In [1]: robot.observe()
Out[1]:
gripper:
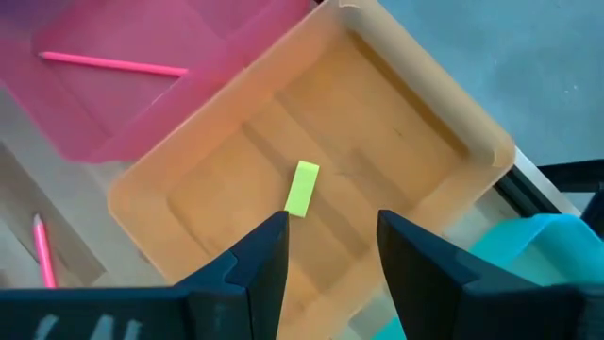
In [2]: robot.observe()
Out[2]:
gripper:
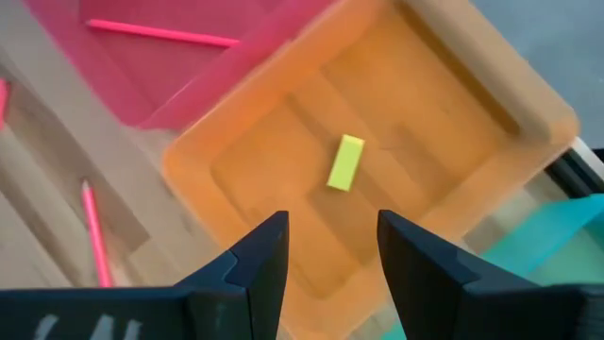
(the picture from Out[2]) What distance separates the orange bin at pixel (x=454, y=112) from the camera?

281 millimetres

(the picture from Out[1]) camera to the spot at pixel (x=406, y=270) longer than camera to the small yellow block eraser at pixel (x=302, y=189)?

no

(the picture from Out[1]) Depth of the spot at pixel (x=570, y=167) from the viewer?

316 millimetres

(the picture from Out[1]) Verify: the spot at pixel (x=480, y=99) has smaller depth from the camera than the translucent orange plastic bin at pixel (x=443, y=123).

no

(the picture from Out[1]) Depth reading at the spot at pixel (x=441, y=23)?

1186 millimetres

